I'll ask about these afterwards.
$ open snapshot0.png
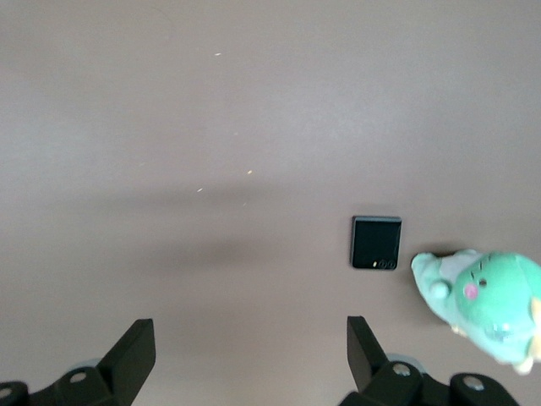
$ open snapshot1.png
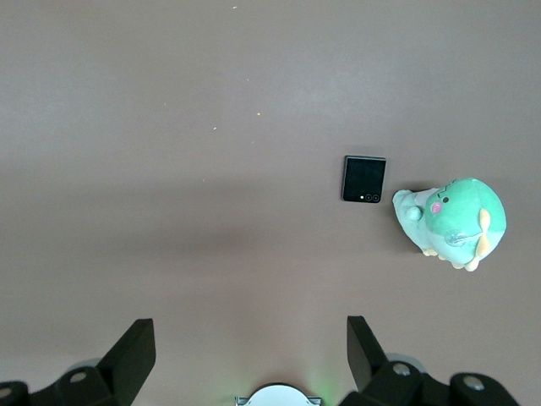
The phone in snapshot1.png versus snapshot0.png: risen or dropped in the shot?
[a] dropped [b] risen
[b]
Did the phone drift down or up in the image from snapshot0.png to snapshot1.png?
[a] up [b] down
[a]
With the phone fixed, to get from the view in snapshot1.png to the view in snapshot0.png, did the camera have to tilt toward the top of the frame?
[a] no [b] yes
[b]
